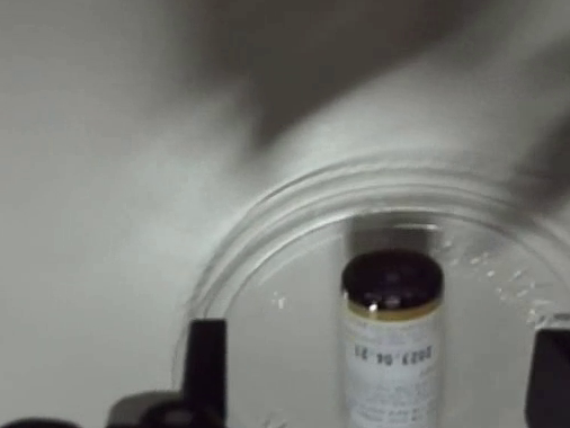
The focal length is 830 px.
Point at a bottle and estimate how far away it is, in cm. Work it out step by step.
Location: (391, 279)
Edge pixels: (343, 374), (443, 374)
Apparent size = 443 - 343 = 100 px
True size ≈ 2.6 cm
Distance = focal length * true size / apparent size = 830 * 2.6 / 100 = 21.6 cm
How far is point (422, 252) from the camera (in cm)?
20.9
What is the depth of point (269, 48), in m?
0.188
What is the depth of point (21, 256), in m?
0.224
